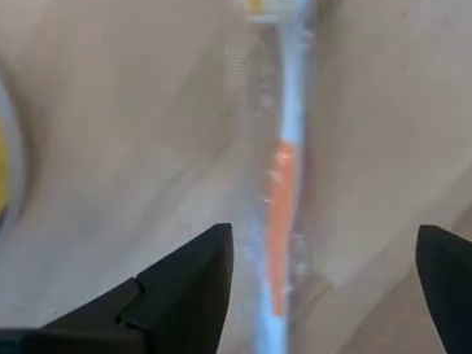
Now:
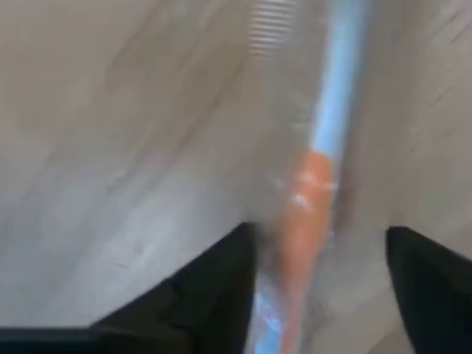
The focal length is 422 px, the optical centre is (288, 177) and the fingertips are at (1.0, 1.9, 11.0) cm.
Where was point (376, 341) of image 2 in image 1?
[370, 308]
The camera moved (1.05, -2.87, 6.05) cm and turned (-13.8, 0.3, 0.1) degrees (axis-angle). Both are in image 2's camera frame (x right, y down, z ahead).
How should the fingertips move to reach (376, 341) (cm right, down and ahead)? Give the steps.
In image 1: (370, 308)
Lens distortion: small
Without the rotation = (370, 308) rotated by (13.8, -0.3, -0.1) degrees = (364, 202)
Parallax in y = 202 - 341 = -139 px
Pixels from centre = 202 - 177 = 25 px
Depth = (focal length × move down - pixels from centre × move ahead) / parallax = (422 × (-2.87) - 25 × 6.05) / (-139) = (-1211.14 - 151.25) / (-139) = -1362.39 / (-139) = 9.8 cm
Right of the camera = (x - centre x) × depth / focal length = (376 - 288) × 9.8 / 422 = 2.0 cm
Down from the camera = (y - centre y) × depth / focal length = (341 - 177) × 9.8 / 422 = 3.8 cm
From the fingertips = (right, down, depth) - fingertips = (2.0, 3.8, 9.8) - (1.0, 1.9, 11.0) = (1.0, 1.9, -1.2) cm
Would the fingertips close on that exact spot? maybe
